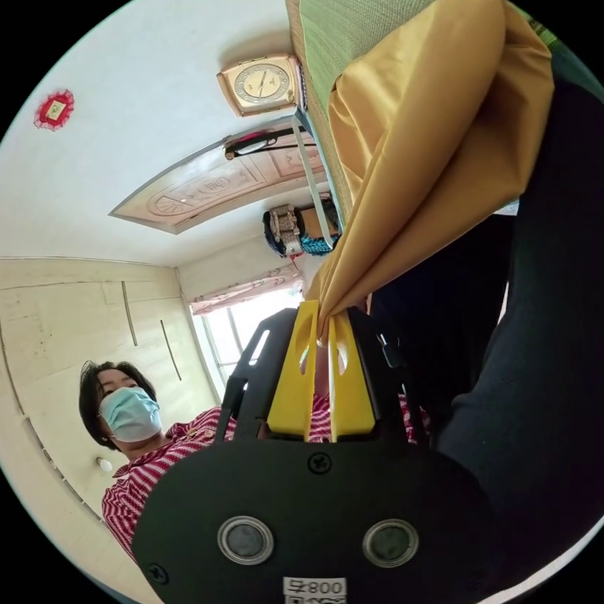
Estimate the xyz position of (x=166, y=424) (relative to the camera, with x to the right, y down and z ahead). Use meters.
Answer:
(-2.196, 1.903, 2.412)

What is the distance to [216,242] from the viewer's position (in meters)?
3.181

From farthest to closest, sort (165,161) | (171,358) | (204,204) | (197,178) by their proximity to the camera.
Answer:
(171,358) → (204,204) → (197,178) → (165,161)

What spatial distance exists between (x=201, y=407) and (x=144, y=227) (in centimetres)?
327.1

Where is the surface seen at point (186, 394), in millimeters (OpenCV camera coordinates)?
(-2152, 1654, 3097)

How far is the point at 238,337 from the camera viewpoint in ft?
12.652

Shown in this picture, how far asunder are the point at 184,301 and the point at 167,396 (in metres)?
1.856

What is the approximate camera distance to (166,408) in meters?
2.556

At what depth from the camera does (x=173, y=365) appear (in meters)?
3.024

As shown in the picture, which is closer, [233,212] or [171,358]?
[233,212]

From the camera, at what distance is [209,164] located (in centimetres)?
138.4

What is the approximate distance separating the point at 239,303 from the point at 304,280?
47.37 inches

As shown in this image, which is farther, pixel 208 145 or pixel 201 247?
pixel 201 247

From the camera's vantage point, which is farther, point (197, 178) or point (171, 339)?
point (171, 339)

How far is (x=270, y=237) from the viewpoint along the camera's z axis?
8.077 ft

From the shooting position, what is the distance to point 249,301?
364.6 centimetres

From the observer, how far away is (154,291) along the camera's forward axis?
2.986m

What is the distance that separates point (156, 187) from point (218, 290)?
234.7 cm

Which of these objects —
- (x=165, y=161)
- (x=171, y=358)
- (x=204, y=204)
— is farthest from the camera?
(x=171, y=358)

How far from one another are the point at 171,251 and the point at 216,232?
86.9 centimetres

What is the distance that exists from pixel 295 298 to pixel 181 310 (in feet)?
7.585

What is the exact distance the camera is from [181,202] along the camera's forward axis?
183.7 centimetres

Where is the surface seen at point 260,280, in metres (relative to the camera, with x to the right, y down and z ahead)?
(-0.713, -0.370, 3.337)
